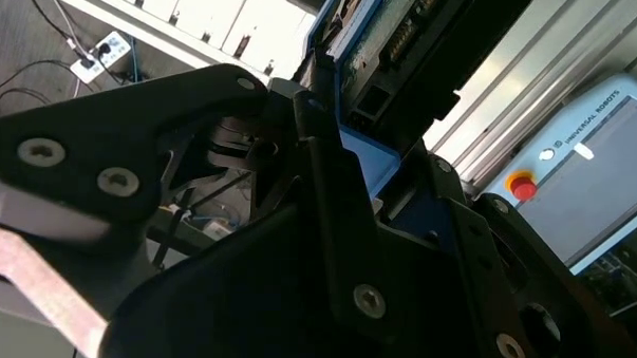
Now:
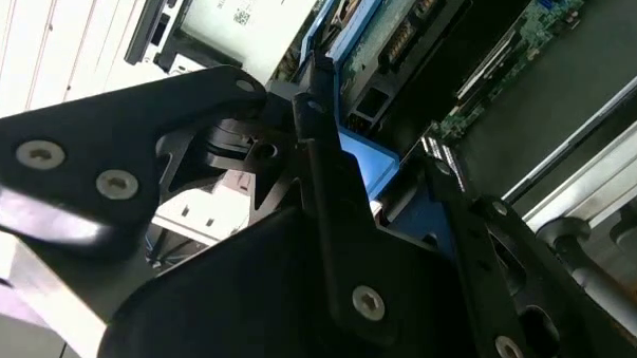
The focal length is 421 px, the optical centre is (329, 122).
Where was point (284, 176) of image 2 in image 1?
on the gripper
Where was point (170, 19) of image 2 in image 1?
out of view
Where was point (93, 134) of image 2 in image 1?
on the gripper
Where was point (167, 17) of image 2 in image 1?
out of view
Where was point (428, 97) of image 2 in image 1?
moved
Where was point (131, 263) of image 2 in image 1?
on the gripper
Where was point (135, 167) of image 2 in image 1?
on the gripper
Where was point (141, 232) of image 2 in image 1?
on the gripper
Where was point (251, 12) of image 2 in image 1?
out of view
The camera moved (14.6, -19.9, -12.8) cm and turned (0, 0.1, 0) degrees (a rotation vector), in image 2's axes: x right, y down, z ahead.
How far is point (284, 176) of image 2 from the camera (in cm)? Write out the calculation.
Match in image 1: it moves with the camera, so can't triangulate
Depth by eye ≈ 10.0 cm
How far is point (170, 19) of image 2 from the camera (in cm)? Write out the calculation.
Match in image 1: out of view, so can't triangulate
Depth by eye ≈ 29.5 cm
